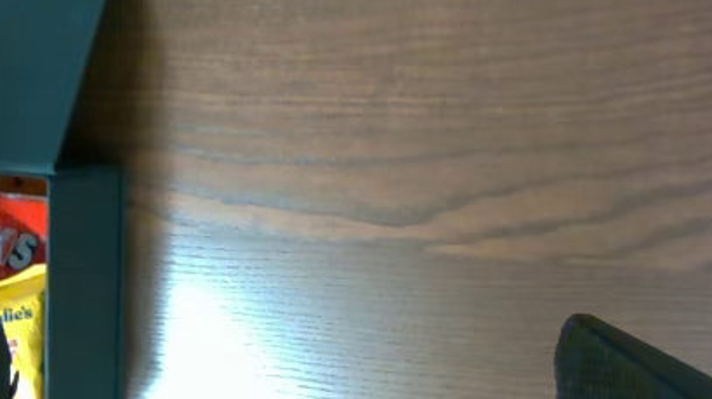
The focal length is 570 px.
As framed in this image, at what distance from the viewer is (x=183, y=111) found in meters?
0.341

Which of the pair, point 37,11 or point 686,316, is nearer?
point 37,11

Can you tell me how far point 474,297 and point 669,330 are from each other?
4.07 inches

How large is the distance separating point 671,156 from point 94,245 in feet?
1.073

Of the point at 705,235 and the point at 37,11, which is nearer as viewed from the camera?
the point at 37,11

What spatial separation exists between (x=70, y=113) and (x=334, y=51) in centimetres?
15.4

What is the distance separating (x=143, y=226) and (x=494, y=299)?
0.720 ft

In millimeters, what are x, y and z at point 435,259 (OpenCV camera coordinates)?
(45, 34, 344)

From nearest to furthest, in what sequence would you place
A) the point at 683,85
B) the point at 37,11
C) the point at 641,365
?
the point at 641,365, the point at 37,11, the point at 683,85

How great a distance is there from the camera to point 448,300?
1.139 ft

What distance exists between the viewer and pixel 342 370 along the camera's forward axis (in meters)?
0.357

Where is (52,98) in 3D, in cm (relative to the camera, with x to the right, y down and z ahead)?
(-16.1, -5.4, 27.7)

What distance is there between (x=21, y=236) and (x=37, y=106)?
77 mm

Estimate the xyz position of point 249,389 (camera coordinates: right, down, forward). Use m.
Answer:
(-0.069, 0.121, 0.363)

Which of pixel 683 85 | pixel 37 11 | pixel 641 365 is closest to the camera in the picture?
pixel 641 365

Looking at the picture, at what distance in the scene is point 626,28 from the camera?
0.321 metres

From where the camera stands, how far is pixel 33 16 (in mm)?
296

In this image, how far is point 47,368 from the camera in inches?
11.12

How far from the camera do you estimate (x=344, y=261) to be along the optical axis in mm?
348

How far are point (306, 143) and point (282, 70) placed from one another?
47 mm

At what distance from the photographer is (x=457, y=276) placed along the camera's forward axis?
0.345 metres

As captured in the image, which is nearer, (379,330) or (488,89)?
(488,89)

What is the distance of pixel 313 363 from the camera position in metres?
0.358
